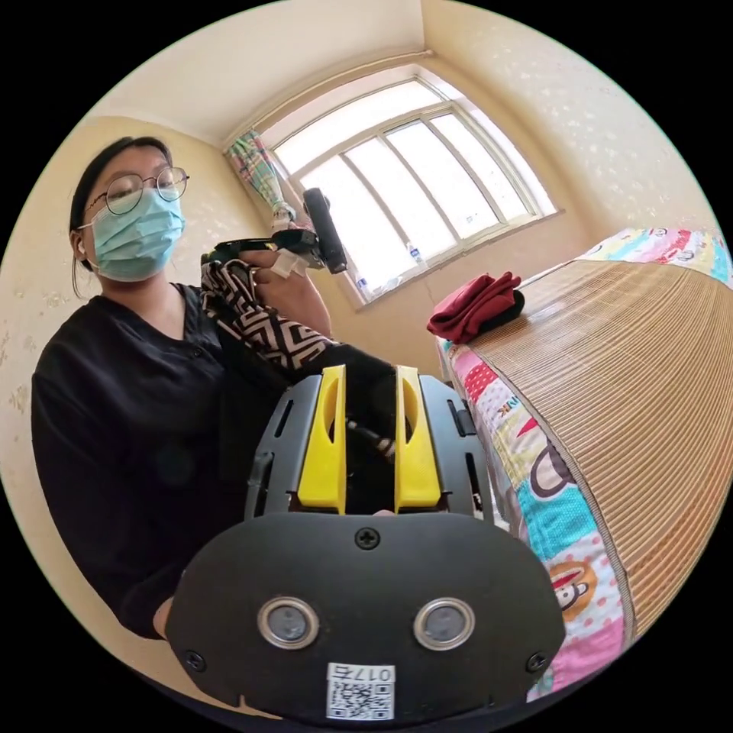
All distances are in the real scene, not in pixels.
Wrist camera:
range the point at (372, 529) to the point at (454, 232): 212.0 centimeters
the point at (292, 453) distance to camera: 7.2 centimeters
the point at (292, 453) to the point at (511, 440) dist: 37.5 centimeters
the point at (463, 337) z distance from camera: 71.3 centimeters
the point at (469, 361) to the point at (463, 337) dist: 14.6 centimeters
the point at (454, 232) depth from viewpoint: 154.4 centimeters
